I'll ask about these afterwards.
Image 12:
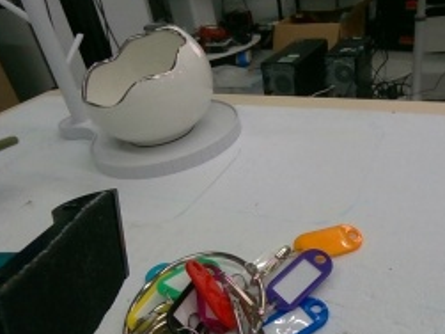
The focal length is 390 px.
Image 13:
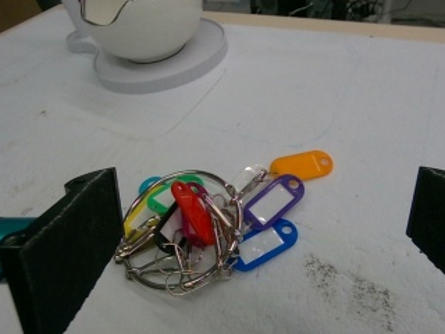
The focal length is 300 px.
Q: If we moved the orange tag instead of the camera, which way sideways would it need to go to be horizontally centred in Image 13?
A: left
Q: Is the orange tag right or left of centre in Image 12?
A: right
